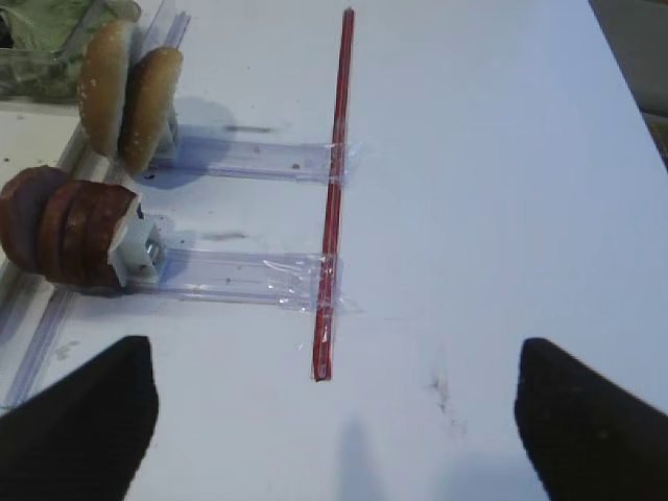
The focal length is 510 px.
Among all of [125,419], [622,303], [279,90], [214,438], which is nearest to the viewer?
[125,419]

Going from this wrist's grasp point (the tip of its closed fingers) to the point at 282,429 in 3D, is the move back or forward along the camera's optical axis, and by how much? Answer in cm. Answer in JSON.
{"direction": "forward", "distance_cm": 16.4}

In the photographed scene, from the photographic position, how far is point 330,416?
0.289 m

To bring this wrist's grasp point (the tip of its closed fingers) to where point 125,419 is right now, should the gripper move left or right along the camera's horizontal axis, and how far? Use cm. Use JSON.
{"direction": "left", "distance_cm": 4.3}

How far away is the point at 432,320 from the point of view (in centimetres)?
32.8

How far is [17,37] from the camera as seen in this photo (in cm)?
43.0

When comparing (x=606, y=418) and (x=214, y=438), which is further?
(x=214, y=438)

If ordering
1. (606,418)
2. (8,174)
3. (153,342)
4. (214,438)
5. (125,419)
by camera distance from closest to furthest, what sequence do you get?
(606,418) → (125,419) → (214,438) → (153,342) → (8,174)

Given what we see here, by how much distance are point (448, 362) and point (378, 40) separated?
0.341m

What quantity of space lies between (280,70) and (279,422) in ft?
1.057

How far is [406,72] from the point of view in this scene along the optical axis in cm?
48.4

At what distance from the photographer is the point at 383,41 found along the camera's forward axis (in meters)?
0.513

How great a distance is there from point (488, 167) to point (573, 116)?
0.109 meters

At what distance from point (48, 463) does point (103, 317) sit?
0.261m

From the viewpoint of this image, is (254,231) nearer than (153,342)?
No

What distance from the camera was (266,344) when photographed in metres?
0.313

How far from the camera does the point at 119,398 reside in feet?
0.331

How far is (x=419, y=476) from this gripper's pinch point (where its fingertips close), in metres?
0.186

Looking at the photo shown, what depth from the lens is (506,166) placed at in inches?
16.33

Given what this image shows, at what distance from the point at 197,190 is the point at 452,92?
0.247 meters

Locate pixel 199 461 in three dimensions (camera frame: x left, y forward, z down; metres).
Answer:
(0.072, 0.272, 0.120)

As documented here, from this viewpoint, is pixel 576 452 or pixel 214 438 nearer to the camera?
pixel 576 452

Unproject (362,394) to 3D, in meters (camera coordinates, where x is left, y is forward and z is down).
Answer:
(-0.015, 0.298, 0.093)

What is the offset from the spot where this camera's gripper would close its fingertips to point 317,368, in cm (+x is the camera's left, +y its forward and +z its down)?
(1.1, 18.6, 4.7)

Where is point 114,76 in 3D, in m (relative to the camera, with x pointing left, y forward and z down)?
(0.134, 0.310, -0.096)

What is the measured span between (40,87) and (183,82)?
0.370 ft

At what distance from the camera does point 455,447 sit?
0.926 ft
